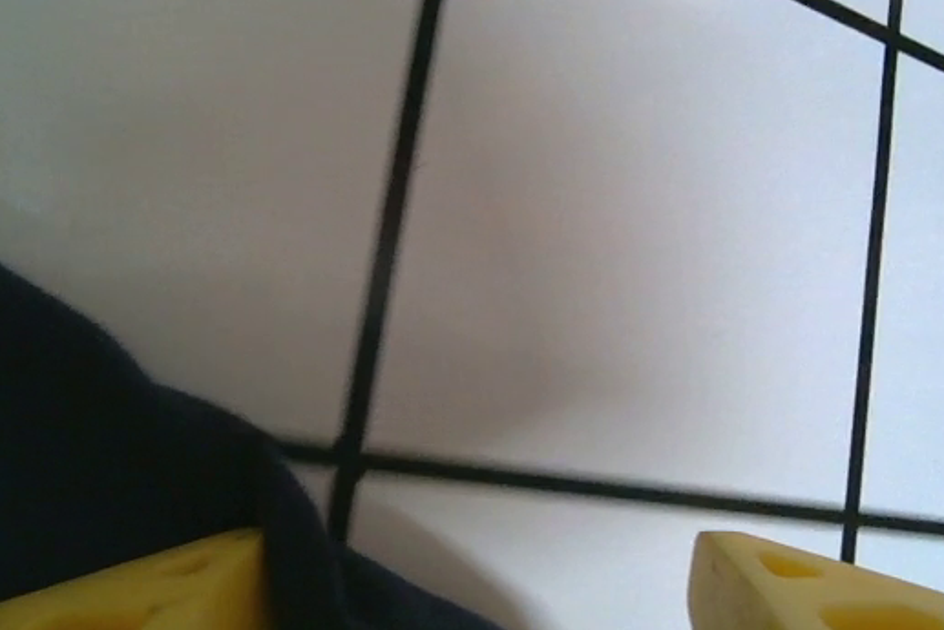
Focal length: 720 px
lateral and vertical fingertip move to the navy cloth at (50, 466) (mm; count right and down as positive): [-51, -17]
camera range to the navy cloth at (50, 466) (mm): 84
